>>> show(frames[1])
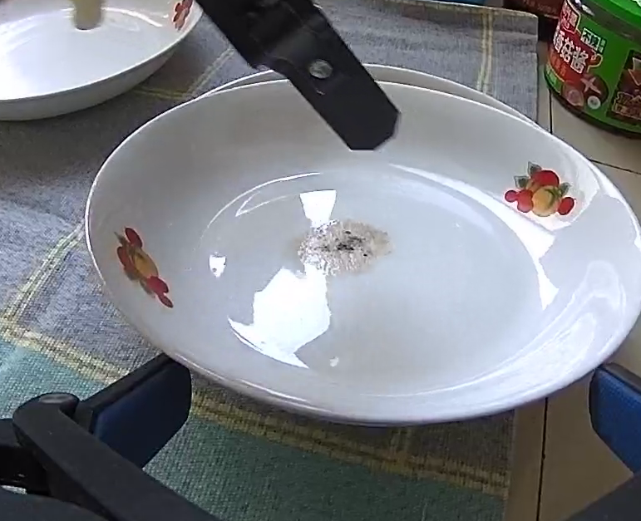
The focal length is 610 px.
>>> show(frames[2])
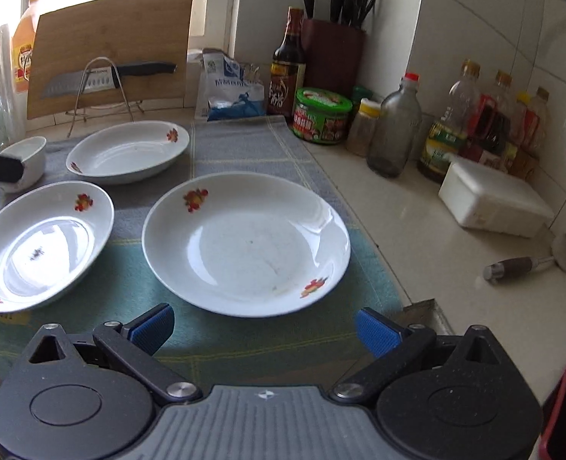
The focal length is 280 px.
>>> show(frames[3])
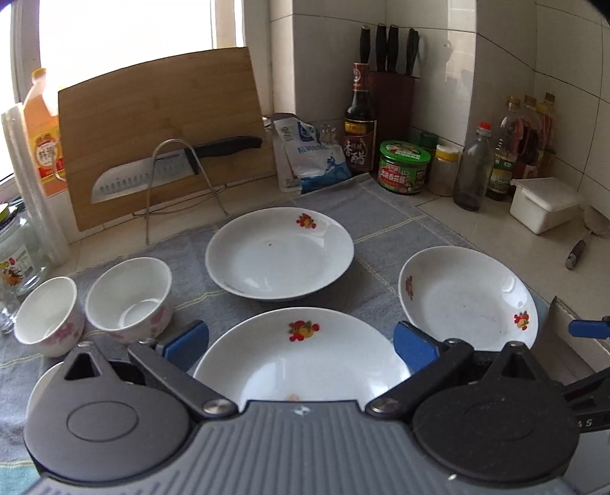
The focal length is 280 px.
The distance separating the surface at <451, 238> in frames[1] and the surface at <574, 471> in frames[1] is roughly 92 millimeters.
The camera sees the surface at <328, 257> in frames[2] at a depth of 249 millimeters.
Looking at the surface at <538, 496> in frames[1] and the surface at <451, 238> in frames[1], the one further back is the surface at <451, 238> in frames[1].
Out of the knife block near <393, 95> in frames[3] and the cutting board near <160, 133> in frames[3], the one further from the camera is the knife block.
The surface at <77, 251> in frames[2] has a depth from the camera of 222 millimeters.
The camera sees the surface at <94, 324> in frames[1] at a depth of 215 millimeters.
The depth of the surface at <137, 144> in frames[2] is 397 millimeters.
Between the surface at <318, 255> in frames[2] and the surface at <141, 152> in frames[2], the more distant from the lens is the surface at <141, 152> in frames[2].
